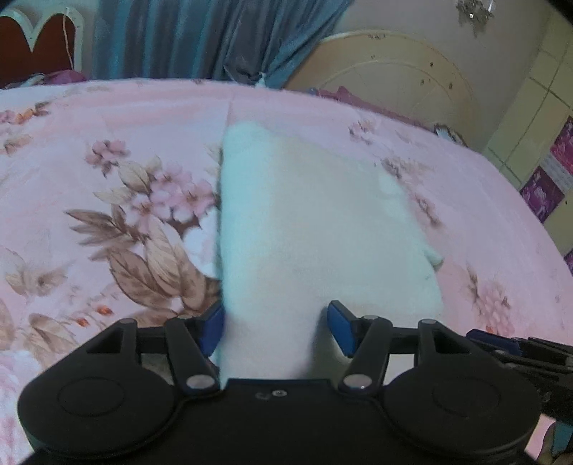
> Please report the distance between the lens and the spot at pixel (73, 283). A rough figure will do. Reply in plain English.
Along the camera's viewing axis, the spot at pixel (73, 283) is 0.14 m out.
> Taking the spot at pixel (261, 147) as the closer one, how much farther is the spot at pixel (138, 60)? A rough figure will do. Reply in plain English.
The spot at pixel (138, 60) is more remote from the camera than the spot at pixel (261, 147) by 0.83 m.
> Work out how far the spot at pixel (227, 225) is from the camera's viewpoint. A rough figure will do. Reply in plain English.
Looking through the camera, the spot at pixel (227, 225) is about 0.18 m away.
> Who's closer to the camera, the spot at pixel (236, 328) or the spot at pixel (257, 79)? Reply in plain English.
Out of the spot at pixel (236, 328) and the spot at pixel (257, 79), closest to the camera is the spot at pixel (236, 328).
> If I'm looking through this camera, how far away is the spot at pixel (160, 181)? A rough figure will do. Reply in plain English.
The range from the camera to the spot at pixel (160, 181) is 0.22 m.
